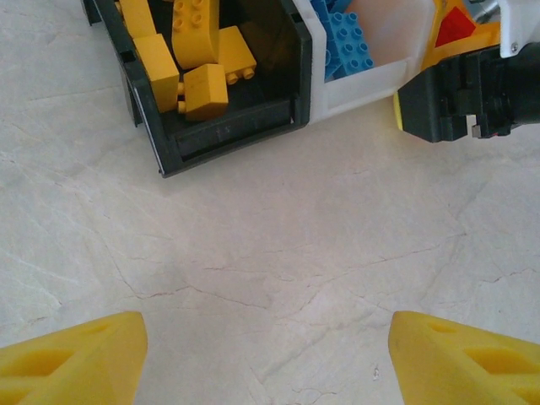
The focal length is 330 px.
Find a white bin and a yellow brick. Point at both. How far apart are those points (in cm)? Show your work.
White bin: pixel (396, 25), depth ~ 28.5 cm
Yellow brick: pixel (153, 50), depth ~ 21.3 cm
Offset in the image plane ~ 19.5 cm
Depth offset = 28.5 - 21.3 = 7.2 cm
Total distance = sqrt(offset in the image plane**2 + depth offset**2) = sqrt(19.5**2 + 7.2**2) = 20.8 cm
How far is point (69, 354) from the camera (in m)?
0.068
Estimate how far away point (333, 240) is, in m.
0.277
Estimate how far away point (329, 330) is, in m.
0.259
